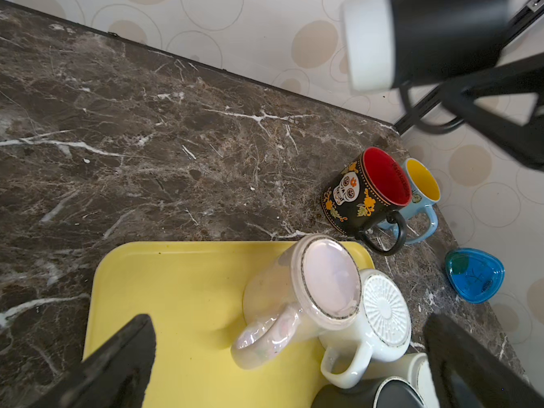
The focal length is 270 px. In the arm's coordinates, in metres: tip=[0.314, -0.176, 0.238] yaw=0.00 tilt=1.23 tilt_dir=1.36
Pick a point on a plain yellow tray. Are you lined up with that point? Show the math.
Plain yellow tray: at (179, 282)
Where the gripper would land if it went straight down: (157, 393)
Offset right in the image ~ -0.004 m
Offset up in the image ~ 0.090 m
Image right, in the arm's axes = (cos(yaw), sin(yaw)) = (cos(0.00), sin(0.00)) = (1.000, 0.000)
Image up, in the arm's axes = (-sin(yaw), cos(yaw)) = (0.000, 1.000)
Move = offset right * image right + offset up * image up = -0.004 * (1.000, 0.000) + 0.090 * (0.000, 1.000) = (-0.004, 0.090) m
Goal = tip + move = (0.314, -0.176) + (-0.004, 0.090) = (0.310, -0.086) m
Distance to move = sqrt((-0.004)**2 + 0.090**2) = 0.090 m
Lined up (within 0.02 m)? 0.090 >= 0.02, so no
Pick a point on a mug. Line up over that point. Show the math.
Mug: at (366, 195)
Where the gripper would land if it went straight down: (157, 393)
Offset right in the image ~ 0.214 m
Offset up in the image ~ 0.224 m
Image right, in the arm's axes = (cos(yaw), sin(yaw)) = (cos(0.00), sin(0.00)) = (1.000, 0.000)
Image up, in the arm's axes = (-sin(yaw), cos(yaw)) = (0.000, 1.000)
Move = offset right * image right + offset up * image up = 0.214 * (1.000, 0.000) + 0.224 * (0.000, 1.000) = (0.214, 0.224) m
Goal = tip + move = (0.314, -0.176) + (0.214, 0.224) = (0.528, 0.048) m
Distance to move = sqrt(0.214**2 + 0.224**2) = 0.310 m
Already lined up (within 0.02 m)? 0.310 >= 0.02, so no
